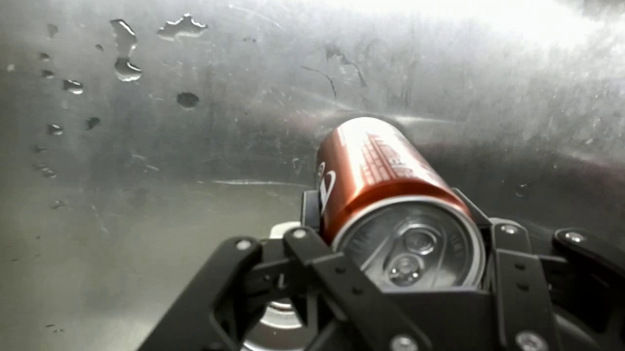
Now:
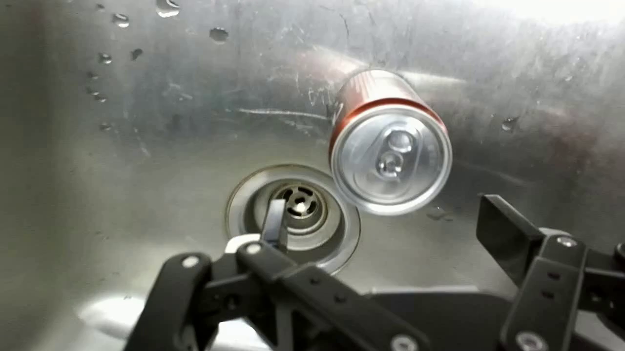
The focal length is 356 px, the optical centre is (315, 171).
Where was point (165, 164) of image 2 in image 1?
[128, 244]
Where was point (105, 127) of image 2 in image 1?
[56, 206]
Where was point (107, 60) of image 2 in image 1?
[58, 132]
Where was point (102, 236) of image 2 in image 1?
[55, 328]
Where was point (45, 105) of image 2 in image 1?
out of view
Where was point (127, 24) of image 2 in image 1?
[81, 91]
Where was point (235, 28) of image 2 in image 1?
[206, 92]
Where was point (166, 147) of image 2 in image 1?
[129, 225]
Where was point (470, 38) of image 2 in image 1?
[474, 98]
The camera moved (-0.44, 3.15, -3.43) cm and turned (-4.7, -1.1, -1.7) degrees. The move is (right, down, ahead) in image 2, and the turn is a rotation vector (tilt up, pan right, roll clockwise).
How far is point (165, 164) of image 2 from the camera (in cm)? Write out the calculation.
In image 1: (128, 244)
Lens distortion: small
Corrected for the turn = (128, 244) rotated by (4.7, 1.1, 1.7) degrees = (137, 208)
Disparity in y = 208 − 164 = 44 px
Pixels from centre = 208 − 171 = 37 px
Depth = (focal length × move down − pixels from centre × move ahead) / disparity = (356 × 3.15 − 37 × (-3.43)) / 44 = (1121.4 − (-126.91)) / 44 = 1248.31 / 44 = 28.4 cm
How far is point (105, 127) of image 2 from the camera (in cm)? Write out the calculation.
In image 1: (56, 206)
Lens distortion: small
Corrected for the turn = (56, 206) rotated by (4.7, 1.1, 1.7) degrees = (67, 169)
Disparity in y = 169 − 127 = 42 px
Pixels from centre = 169 − 171 = -2 px
Depth = (focal length × move down − pixels from centre × move ahead) / disparity = (356 × 3.15 − (-2) × (-3.43)) / 42 = (1121.4 − 6.86) / 42 = 1114.54 / 42 = 26.5 cm
